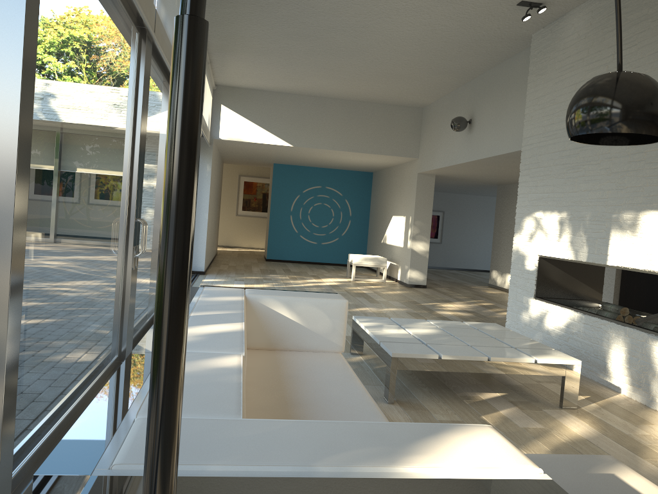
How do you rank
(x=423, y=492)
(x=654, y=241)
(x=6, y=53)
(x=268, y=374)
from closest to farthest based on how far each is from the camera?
(x=423, y=492) < (x=6, y=53) < (x=268, y=374) < (x=654, y=241)

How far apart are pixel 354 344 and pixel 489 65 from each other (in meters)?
4.12

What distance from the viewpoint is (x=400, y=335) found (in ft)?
12.8

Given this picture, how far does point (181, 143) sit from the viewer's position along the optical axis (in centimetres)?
41

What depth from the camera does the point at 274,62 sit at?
7494 millimetres

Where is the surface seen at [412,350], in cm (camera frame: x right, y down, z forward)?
(51, 68, 346)

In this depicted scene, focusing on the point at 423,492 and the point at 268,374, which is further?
the point at 268,374

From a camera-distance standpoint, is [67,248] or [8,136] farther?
[67,248]

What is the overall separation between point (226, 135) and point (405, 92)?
291 cm

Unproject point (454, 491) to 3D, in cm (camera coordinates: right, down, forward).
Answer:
(20, 41, 92)

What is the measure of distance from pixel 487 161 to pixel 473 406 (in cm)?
452

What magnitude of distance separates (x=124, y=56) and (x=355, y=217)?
10178 millimetres

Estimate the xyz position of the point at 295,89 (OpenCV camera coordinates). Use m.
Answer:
(-0.53, -2.36, 8.95)

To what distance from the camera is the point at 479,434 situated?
1.16m

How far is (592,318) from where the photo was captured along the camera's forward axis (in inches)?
173

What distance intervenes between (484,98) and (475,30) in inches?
61.3

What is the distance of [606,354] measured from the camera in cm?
419

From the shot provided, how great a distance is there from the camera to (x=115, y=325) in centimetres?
328

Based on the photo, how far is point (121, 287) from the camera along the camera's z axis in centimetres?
337

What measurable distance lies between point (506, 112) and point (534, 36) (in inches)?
40.8

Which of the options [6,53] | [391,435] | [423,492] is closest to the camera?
[423,492]

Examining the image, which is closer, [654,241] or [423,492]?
[423,492]

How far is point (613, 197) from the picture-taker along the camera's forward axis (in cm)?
426
